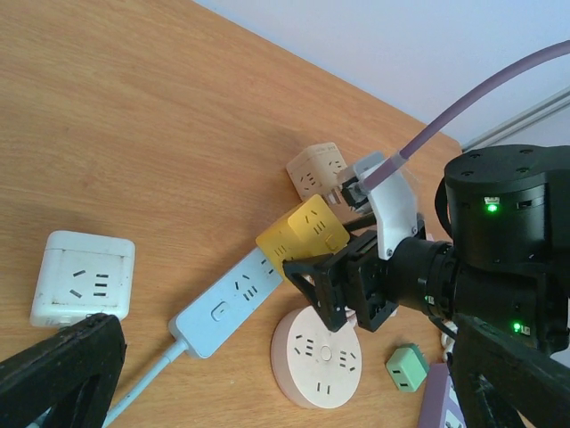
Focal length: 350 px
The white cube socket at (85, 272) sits 19 cm from the gripper's fingertips.
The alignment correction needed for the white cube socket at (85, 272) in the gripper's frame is 13 cm to the left and 7 cm down.
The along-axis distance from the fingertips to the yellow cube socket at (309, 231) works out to 22 cm.
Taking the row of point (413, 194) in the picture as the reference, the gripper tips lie below it.
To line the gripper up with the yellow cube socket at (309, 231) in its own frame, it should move 2 cm to the right and 9 cm down.
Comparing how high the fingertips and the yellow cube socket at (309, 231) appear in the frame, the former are lower.
